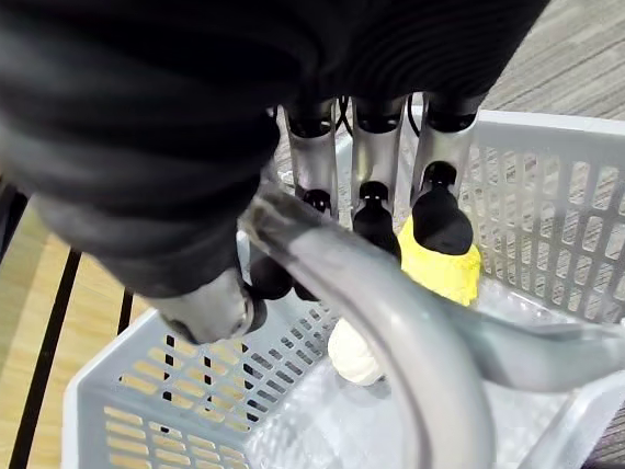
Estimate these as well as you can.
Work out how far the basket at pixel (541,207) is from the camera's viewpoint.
roughly 258mm
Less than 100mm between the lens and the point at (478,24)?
yes
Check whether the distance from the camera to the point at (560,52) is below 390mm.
no
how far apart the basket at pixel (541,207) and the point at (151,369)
roughly 346mm
